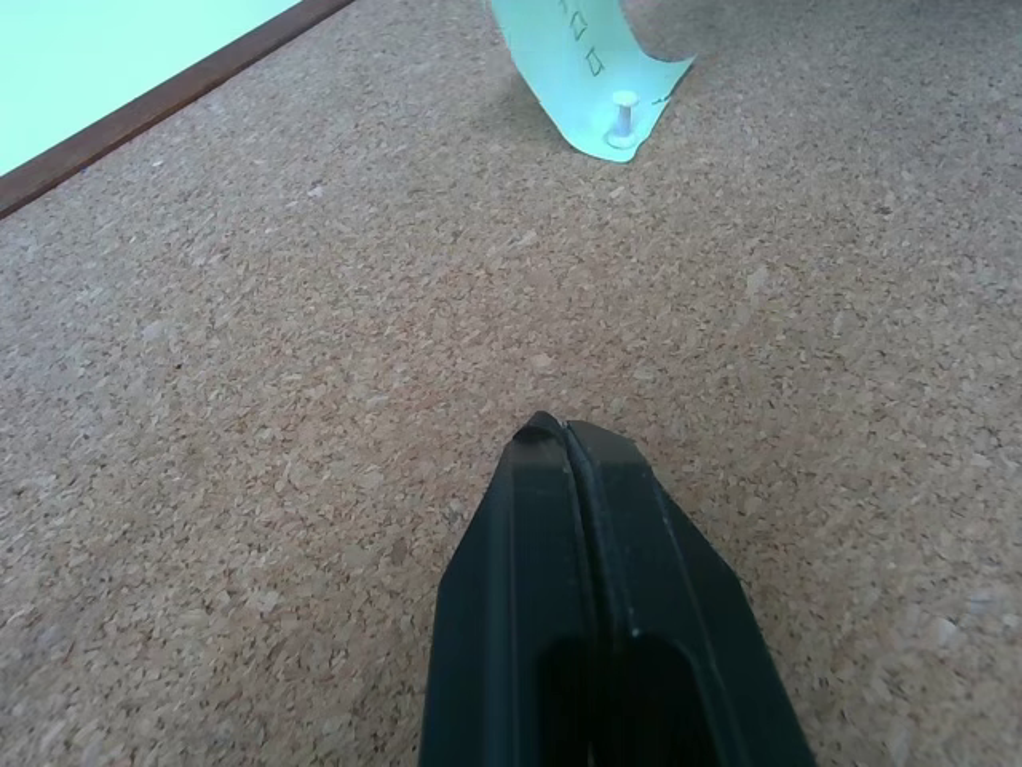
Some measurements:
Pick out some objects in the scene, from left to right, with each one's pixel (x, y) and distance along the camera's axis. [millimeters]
1. light green paper: [572, 55], 160 mm
2. white push pin: [621, 135], 159 mm

